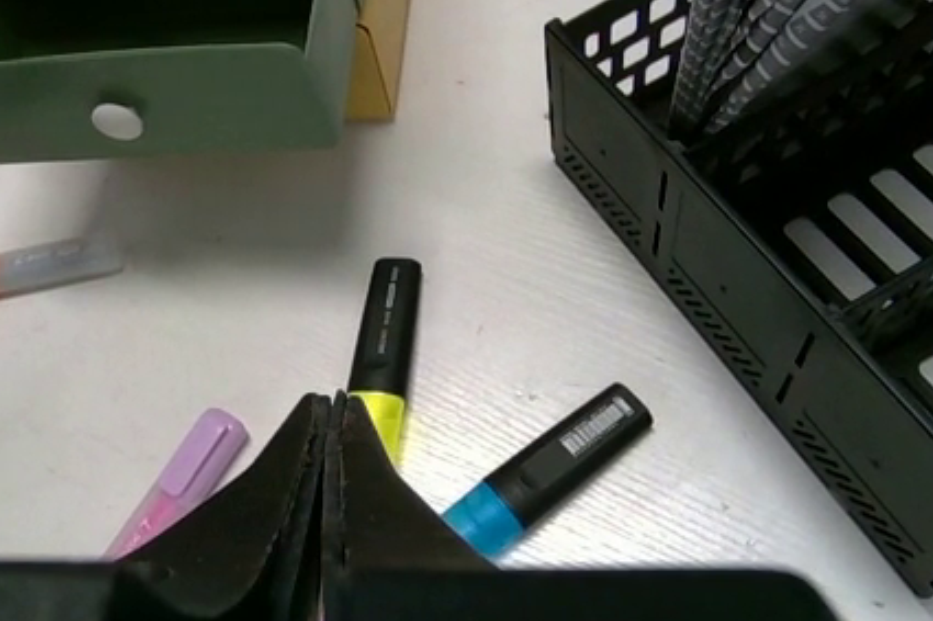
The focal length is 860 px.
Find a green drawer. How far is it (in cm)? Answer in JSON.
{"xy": [244, 1], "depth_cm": 41.7}
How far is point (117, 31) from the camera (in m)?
0.435
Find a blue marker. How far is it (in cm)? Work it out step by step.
Location: (536, 481)
Edges: (530, 445), (570, 492)
Apparent size = √((570 - 530)² + (492 - 445)²) = 62 px
Real size ≈ 2.5 cm
Distance = focal length · real size / apparent size = 860 · 2.5 / 62 = 34.7 cm
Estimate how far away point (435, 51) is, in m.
0.491
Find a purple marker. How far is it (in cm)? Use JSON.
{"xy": [209, 448], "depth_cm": 39.1}
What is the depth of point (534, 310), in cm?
40.5
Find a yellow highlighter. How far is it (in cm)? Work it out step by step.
Location: (380, 367)
Edges: (357, 356), (411, 363)
Apparent size = √((411 - 357)² + (363 - 356)²) = 54 px
Real size ≈ 2.5 cm
Distance = focal length · real size / apparent size = 860 · 2.5 / 54 = 39.8 cm
